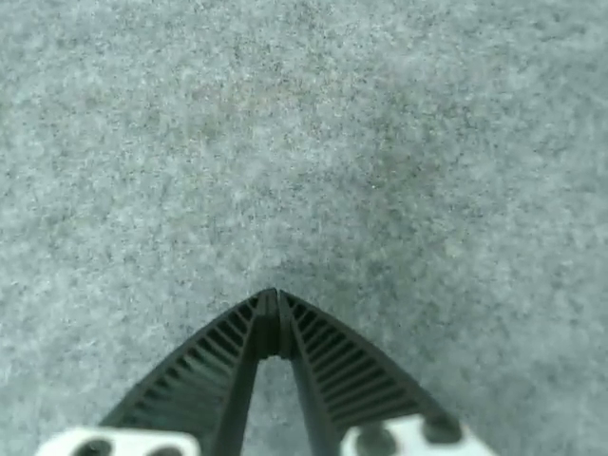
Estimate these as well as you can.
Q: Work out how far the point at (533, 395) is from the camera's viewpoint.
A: 144 mm.
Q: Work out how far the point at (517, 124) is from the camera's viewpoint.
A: 172 mm.
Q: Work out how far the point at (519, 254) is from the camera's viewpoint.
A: 157 mm.
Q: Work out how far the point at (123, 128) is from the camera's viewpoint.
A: 168 mm.
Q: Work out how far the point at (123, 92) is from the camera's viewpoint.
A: 171 mm.
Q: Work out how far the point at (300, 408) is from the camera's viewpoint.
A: 140 mm.
